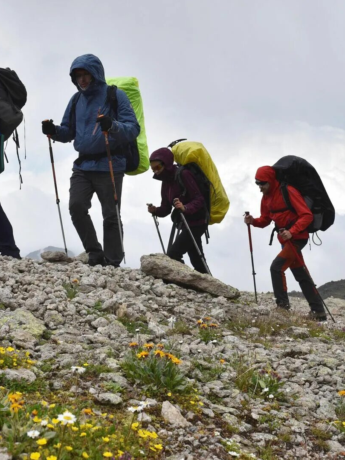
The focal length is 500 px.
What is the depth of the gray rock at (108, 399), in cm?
419.9
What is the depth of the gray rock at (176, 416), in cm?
405.5
